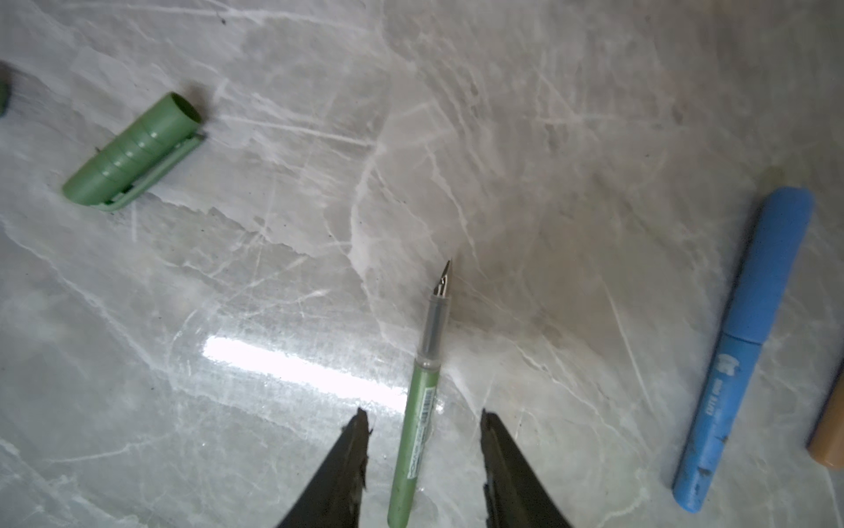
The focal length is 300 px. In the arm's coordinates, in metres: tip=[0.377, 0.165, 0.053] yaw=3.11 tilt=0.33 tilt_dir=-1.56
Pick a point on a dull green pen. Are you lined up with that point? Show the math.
Dull green pen: at (426, 365)
Going straight down, the gripper lands at: (419, 370)
Gap right in the image ≈ 0.003 m
Gap up in the image ≈ 0.001 m
Image right, in the arm's axes = (cos(yaw), sin(yaw)) = (cos(3.11), sin(3.11)) = (-1.000, 0.032)
Image up, in the arm's axes = (-sin(yaw), cos(yaw)) = (-0.032, -1.000)
Move = gap right × image right + gap up × image up = 0.003 × (-1.000, 0.032) + 0.001 × (-0.032, -1.000) = (-0.003, -0.001) m
Goal = tip + move = (0.377, 0.165) + (-0.003, -0.001) = (0.374, 0.164) m
Length of the move = √((-0.003)² + (-0.001)²) = 0.003 m
Lined up (within 0.02 m)? 0.003 < 0.02, so yes
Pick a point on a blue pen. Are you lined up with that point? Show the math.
Blue pen: at (754, 288)
Going straight down, the gripper lands at: (419, 370)
Gap right in the image ≈ 0.137 m
Gap up in the image ≈ 0.036 m
Image right, in the arm's axes = (cos(yaw), sin(yaw)) = (cos(3.11), sin(3.11)) = (-1.000, 0.032)
Image up, in the arm's axes = (-sin(yaw), cos(yaw)) = (-0.032, -1.000)
Move = gap right × image right + gap up × image up = 0.137 × (-1.000, 0.032) + 0.036 × (-0.032, -1.000) = (-0.138, -0.032) m
Goal = tip + move = (0.377, 0.165) + (-0.138, -0.032) = (0.239, 0.133) m
Length of the move = √((-0.138)² + (-0.032)²) = 0.142 m
Lined up (within 0.02 m)? 0.142 ≥ 0.02, so no
